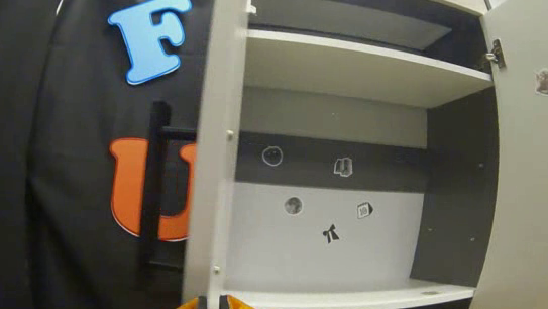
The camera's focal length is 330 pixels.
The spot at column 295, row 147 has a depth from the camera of 67.4 centimeters.
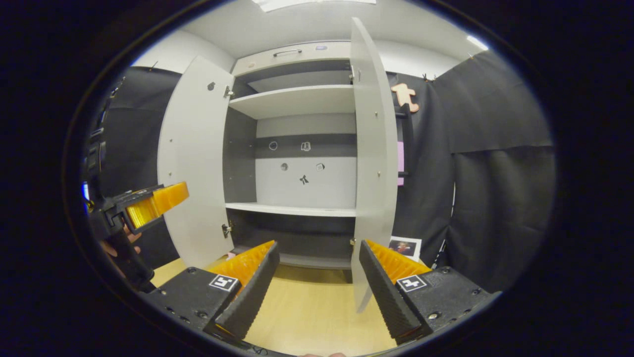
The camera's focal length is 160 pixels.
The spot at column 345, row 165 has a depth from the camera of 71.1 centimeters.
